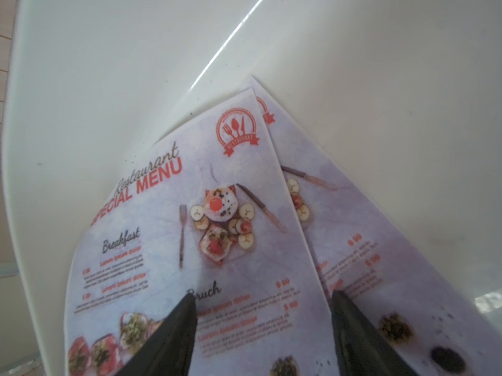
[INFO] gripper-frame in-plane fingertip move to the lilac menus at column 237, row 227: Left by 19 mm / up by 27 mm.
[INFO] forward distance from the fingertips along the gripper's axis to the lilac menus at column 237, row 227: 18 mm.
